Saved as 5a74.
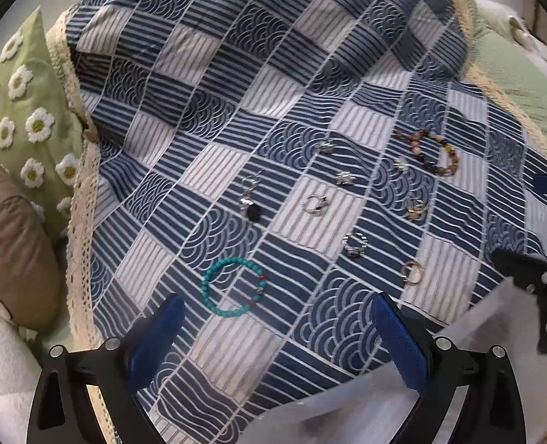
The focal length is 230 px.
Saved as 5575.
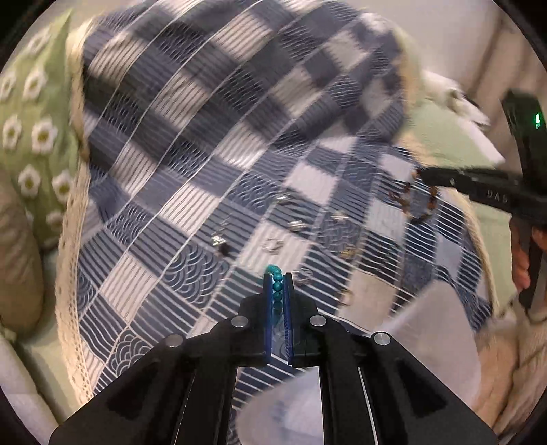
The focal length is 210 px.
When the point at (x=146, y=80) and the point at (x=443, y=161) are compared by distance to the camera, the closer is the point at (x=146, y=80).
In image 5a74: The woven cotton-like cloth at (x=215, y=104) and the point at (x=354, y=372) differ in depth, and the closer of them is the point at (x=354, y=372).
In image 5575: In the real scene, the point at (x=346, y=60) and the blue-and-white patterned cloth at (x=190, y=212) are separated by 41.8 cm, point to point.
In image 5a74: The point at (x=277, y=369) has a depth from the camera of 16.4 cm.
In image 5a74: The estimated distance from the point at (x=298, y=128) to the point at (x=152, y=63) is 22.7 cm.
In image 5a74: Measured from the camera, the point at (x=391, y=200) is 21.1 cm away.
